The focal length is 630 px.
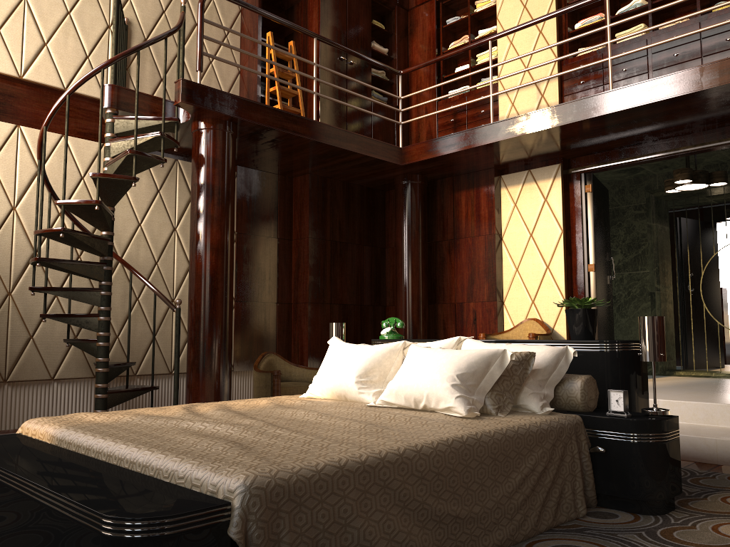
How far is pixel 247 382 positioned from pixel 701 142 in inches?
164

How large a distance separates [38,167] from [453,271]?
358 centimetres

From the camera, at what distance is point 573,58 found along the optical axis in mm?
5460

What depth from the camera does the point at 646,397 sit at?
2817 mm

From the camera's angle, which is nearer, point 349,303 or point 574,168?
point 574,168

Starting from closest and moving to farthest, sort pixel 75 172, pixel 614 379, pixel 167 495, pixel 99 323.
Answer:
pixel 167 495
pixel 614 379
pixel 99 323
pixel 75 172

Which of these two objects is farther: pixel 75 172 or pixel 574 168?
pixel 574 168

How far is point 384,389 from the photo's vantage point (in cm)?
279

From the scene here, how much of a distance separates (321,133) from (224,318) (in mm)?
1670

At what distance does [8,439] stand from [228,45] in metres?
3.16

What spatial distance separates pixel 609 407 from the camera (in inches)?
98.9

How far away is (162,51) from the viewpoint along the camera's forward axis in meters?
5.21

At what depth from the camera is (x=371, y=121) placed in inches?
250

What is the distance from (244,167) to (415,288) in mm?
1925

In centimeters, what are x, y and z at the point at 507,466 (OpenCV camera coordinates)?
(47, 64, 208)

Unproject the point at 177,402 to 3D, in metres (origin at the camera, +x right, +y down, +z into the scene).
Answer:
(-1.28, 0.88, 4.29)

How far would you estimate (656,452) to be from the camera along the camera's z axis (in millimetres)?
2391

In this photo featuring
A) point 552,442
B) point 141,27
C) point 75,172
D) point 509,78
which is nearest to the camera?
point 552,442

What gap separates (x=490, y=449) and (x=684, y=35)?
338 cm

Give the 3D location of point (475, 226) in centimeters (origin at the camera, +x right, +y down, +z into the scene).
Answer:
(102, -43, 586)

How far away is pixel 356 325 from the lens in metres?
6.25

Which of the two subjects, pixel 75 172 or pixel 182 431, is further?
pixel 75 172

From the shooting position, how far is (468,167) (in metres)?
5.74
